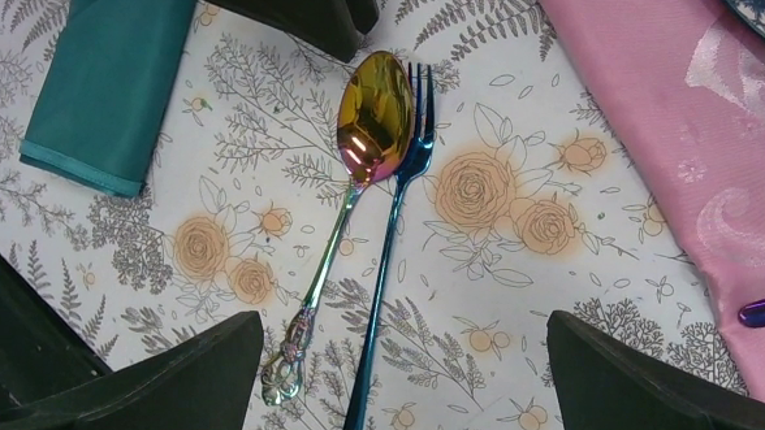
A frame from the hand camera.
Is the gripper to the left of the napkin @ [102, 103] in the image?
No
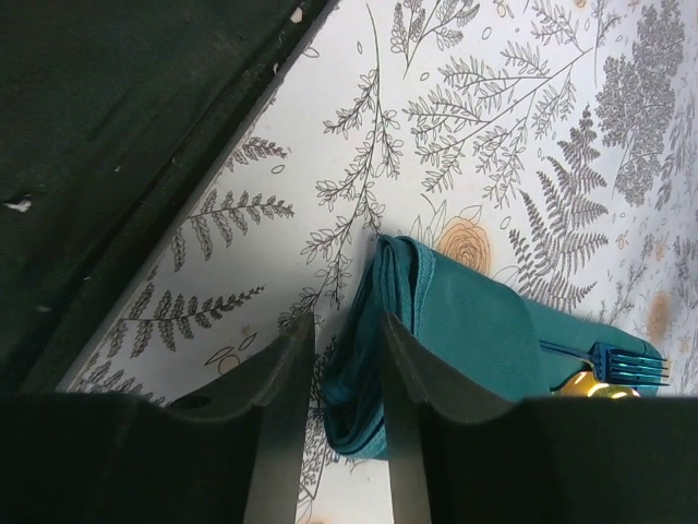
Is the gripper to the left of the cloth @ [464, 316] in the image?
Yes
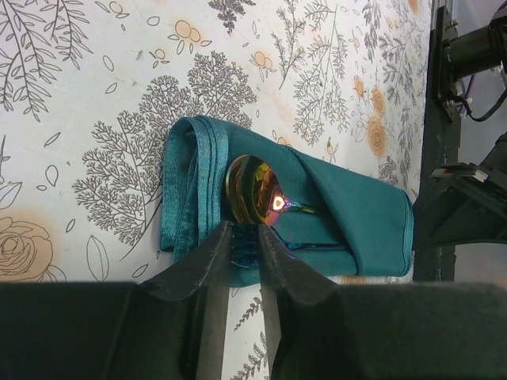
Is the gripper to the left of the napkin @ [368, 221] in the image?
Yes
